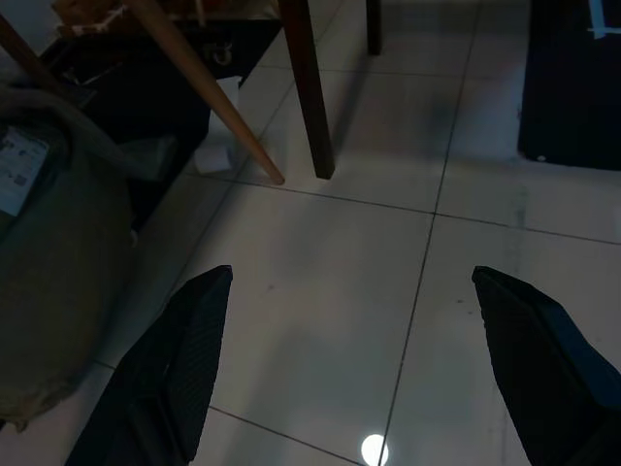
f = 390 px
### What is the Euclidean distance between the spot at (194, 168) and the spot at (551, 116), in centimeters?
about 94.4 centimeters

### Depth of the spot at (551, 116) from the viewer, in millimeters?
about 980 millimeters

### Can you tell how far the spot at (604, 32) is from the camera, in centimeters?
about 112.8 centimeters

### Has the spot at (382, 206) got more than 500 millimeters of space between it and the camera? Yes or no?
yes

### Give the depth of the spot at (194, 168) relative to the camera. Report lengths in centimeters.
about 111.9 centimeters

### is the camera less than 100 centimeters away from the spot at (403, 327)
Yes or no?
yes

